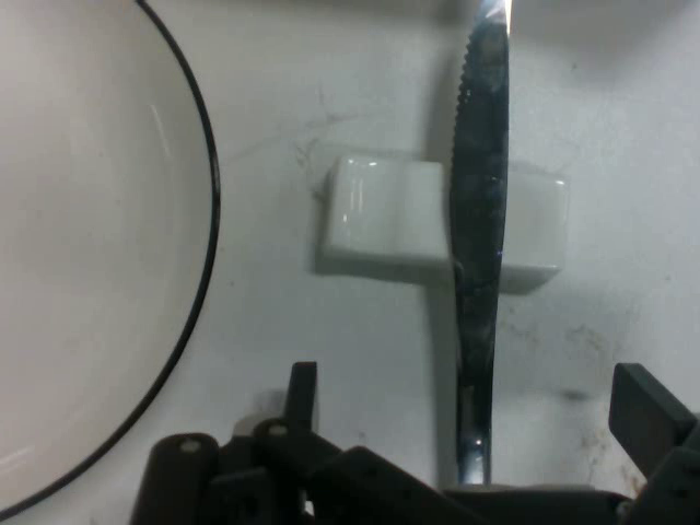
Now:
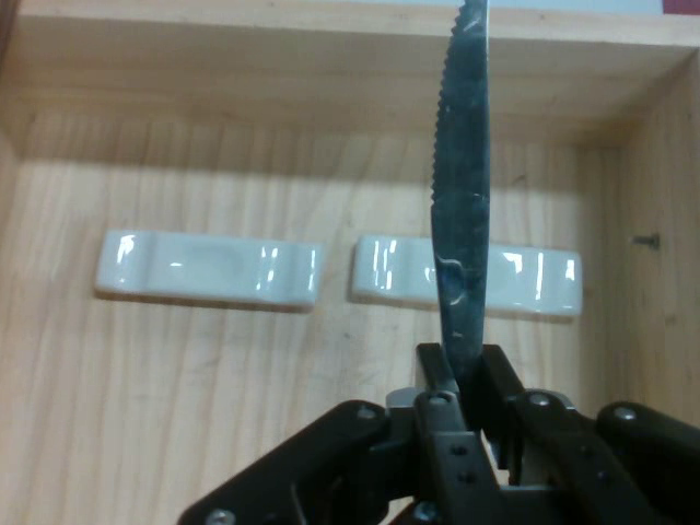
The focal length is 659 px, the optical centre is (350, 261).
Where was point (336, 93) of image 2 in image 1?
out of view
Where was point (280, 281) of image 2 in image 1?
out of view
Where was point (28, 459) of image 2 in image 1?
out of view
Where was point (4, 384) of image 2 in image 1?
out of view
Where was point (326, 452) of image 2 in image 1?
on the gripper
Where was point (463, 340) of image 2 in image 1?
moved
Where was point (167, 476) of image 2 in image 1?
out of view
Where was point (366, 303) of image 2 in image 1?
out of view
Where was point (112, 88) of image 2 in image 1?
out of view
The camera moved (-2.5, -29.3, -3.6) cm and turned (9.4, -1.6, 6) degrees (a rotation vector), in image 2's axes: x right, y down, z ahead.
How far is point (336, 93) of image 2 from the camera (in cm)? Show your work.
Same point in image 1: out of view, so can't triangulate
Depth by eye ≈ 34.2 cm
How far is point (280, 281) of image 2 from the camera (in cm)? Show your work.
Same point in image 1: out of view, so can't triangulate
Depth by eye ≈ 34.0 cm
